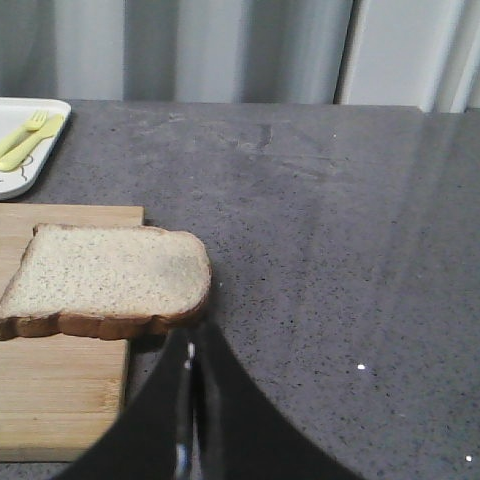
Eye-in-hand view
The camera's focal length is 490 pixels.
Prompt: Is the bread at (x=100, y=282) less than 90 millimetres away from the gripper tips or not?
Response: no

